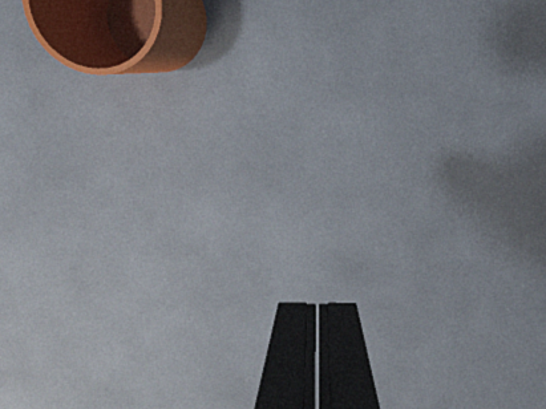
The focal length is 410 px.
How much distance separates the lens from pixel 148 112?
0.946 ft

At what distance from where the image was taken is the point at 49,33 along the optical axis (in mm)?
210

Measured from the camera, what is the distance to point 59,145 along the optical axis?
11.98 inches

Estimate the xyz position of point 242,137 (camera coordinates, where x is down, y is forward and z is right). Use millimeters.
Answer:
(-48, 286, -20)

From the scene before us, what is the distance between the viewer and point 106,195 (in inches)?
12.32

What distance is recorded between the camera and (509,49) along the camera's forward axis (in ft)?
0.802

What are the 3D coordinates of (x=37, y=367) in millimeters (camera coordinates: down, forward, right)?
(130, 371, -189)

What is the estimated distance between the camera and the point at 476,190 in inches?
10.92

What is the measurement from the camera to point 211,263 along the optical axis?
12.64 inches

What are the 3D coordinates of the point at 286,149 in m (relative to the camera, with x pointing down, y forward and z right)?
(-0.040, 0.285, 0.010)

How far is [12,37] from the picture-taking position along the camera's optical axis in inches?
11.14

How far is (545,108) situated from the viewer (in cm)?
25.3
